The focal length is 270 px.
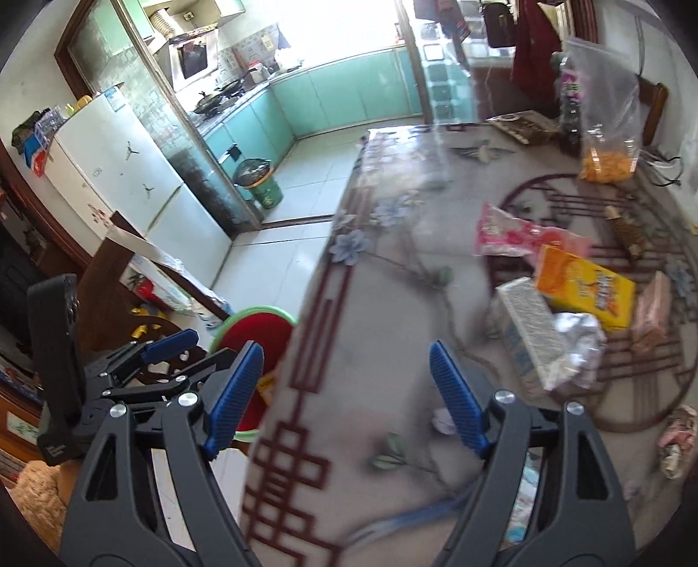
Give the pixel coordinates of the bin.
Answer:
(253, 336)

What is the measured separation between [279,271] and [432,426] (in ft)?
4.582

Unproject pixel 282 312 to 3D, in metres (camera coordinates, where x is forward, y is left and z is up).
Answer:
(0.457, 0.114, -0.068)

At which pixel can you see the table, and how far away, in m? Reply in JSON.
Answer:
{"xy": [392, 271], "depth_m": 0.350}

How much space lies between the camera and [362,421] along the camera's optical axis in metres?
0.249

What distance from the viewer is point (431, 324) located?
29.0 cm

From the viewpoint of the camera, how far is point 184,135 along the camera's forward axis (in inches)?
49.61

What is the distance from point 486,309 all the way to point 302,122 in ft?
9.263

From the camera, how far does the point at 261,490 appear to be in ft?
0.735

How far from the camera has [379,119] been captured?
230.6 centimetres

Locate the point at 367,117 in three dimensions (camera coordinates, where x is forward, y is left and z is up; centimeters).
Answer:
(232.2, -19.1, 153.0)

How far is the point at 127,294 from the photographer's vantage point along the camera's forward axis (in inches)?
58.61

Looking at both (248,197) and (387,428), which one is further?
(248,197)

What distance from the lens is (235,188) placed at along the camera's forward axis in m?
1.614

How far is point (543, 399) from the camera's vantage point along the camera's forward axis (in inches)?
7.68

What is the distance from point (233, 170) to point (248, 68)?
1663 millimetres

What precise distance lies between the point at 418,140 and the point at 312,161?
6.188 ft

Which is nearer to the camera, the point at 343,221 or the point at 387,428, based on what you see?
the point at 387,428

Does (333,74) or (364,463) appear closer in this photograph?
(364,463)
